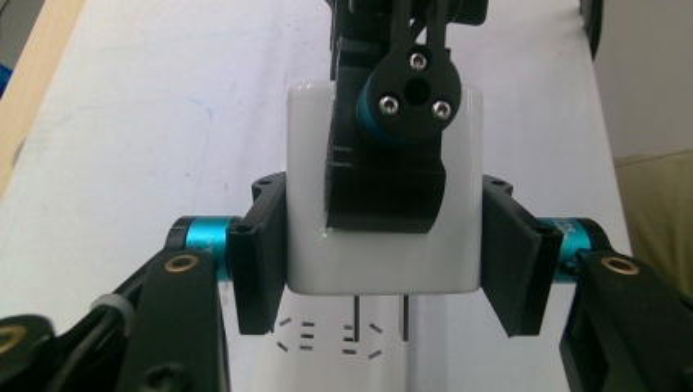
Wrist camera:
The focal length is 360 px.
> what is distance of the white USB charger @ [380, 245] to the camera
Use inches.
3.2 in
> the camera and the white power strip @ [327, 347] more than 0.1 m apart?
yes
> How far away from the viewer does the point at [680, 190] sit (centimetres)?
31.7 cm
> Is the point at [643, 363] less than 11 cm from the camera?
yes
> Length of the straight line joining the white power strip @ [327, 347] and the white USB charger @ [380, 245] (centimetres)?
13.9 cm
